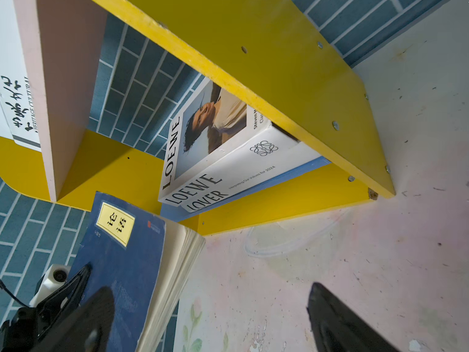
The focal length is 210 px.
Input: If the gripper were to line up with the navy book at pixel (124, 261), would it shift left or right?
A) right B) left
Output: B
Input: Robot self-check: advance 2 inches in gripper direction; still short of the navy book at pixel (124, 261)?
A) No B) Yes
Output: B
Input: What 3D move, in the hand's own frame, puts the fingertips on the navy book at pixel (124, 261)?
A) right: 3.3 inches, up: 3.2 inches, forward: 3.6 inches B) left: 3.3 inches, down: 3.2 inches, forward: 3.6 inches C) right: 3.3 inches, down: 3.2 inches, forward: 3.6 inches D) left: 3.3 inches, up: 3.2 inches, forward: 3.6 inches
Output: B
